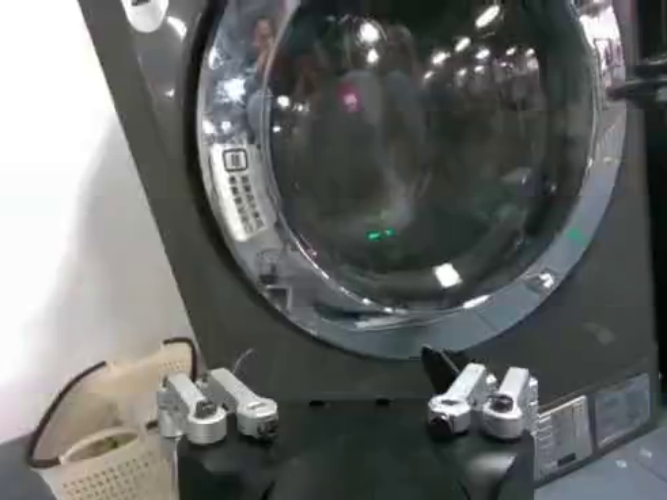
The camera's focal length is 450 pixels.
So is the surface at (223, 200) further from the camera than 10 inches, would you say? yes
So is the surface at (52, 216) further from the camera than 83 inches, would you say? no
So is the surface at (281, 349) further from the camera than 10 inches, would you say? yes
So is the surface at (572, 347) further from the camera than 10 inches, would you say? yes
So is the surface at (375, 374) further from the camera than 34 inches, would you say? no
